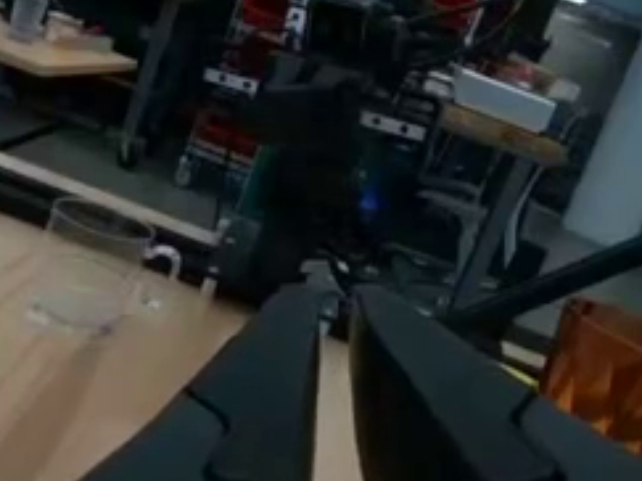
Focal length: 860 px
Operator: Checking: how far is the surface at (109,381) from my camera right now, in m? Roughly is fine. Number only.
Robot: 0.56
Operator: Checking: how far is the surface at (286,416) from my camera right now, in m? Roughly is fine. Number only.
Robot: 0.07
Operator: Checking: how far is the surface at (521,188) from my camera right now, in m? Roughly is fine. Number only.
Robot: 2.50
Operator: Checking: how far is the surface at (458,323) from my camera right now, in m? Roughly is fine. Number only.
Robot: 0.80
